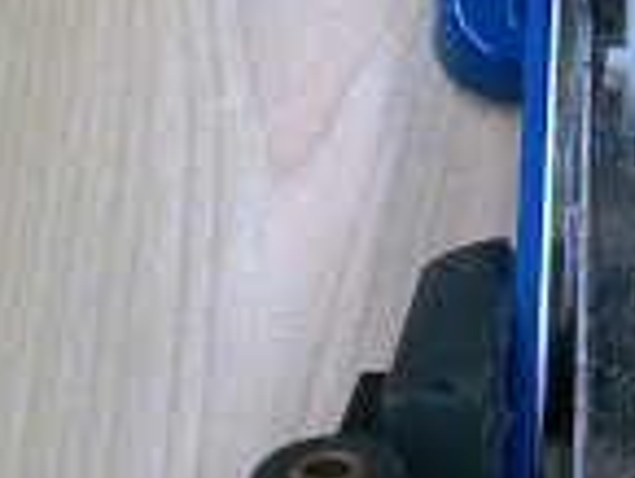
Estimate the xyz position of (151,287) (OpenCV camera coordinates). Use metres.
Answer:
(-0.021, 0.007, 0.132)

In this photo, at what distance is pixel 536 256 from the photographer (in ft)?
0.274

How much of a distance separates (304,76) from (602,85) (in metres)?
0.057

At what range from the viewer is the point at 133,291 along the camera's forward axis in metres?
0.133

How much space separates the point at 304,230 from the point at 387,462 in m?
0.062

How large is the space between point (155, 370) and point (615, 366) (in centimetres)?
6.8

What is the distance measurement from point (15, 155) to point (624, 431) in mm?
95

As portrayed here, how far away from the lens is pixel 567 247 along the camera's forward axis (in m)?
0.083

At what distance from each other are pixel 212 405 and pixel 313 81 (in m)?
0.045

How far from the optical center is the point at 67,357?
0.133 m

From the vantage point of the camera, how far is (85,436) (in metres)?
0.130

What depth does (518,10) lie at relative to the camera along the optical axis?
11.8 cm

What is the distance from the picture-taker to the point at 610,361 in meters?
0.079

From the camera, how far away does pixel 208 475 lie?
12.5 centimetres

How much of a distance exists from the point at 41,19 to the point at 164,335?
0.048 meters

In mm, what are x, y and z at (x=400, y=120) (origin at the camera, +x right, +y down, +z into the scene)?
(12, -16, 129)

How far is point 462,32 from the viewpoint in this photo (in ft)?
0.392

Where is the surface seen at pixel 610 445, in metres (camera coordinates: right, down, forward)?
(0.025, 0.018, 0.077)
